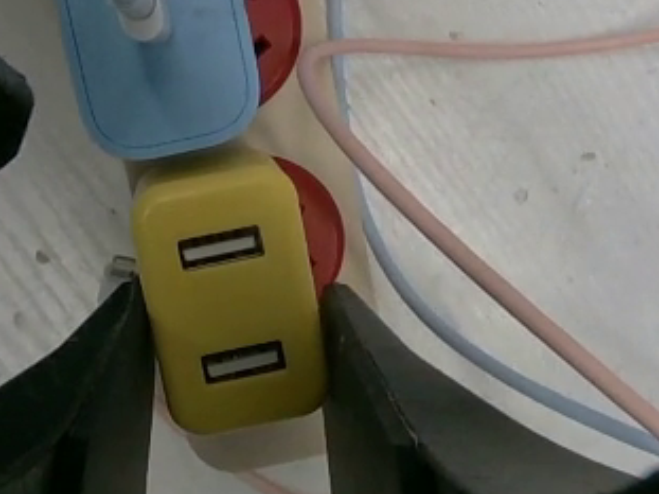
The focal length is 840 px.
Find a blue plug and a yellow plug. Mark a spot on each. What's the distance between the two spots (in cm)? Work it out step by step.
Blue plug: at (176, 94), depth ≈ 12.3 cm
Yellow plug: at (219, 234), depth ≈ 12.4 cm
Offset across the image ≈ 2.1 cm
Depth offset = 12.4 − 12.3 = 0.1 cm
Straight-line distance = √(offset across the image² + depth offset²) = √(2.1² + 0.1²) = 2.1 cm
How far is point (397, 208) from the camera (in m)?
0.200
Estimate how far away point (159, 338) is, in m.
0.126
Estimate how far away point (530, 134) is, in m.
0.201
